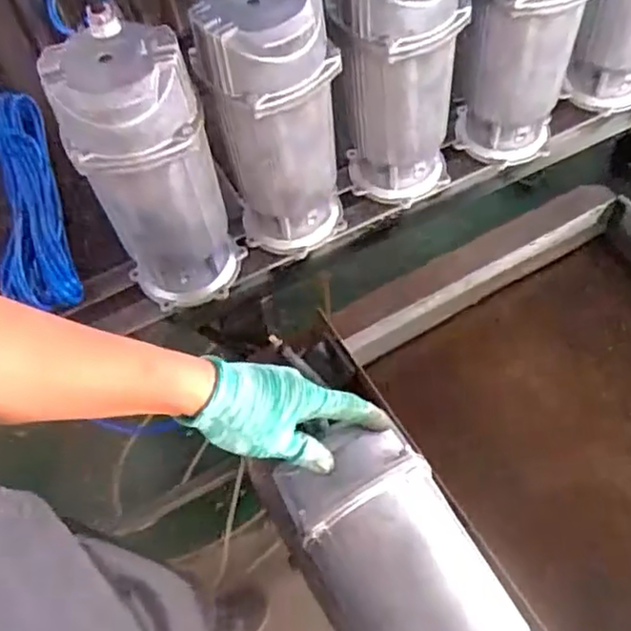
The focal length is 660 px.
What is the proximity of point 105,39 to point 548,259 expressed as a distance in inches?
23.57

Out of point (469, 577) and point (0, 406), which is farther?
point (469, 577)

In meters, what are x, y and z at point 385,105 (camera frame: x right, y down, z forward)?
(0.079, -0.235, 0.755)

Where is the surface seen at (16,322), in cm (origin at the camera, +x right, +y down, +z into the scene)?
(-20.1, 0.5, 45.7)

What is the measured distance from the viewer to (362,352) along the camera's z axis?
810 millimetres

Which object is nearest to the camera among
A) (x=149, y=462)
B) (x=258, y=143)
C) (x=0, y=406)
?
(x=0, y=406)

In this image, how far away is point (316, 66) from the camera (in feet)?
2.15

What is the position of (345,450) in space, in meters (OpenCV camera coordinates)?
(0.026, 0.116, 0.565)

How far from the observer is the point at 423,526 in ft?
1.74

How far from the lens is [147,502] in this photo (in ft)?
4.35

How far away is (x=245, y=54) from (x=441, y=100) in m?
0.23

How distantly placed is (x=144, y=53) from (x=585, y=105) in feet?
2.06

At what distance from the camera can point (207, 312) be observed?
2.933ft

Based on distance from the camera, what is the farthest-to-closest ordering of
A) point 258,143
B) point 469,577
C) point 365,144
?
1. point 365,144
2. point 258,143
3. point 469,577

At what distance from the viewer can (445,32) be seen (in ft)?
2.28

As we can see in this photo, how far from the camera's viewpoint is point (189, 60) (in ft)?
2.12

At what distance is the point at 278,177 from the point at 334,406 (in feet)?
0.98

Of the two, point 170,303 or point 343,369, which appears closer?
point 343,369

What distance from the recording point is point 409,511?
21.03 inches

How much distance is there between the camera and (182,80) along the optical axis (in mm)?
620

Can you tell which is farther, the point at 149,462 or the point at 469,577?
the point at 149,462

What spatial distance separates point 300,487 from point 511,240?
0.44 metres

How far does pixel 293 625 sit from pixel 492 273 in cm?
93.5
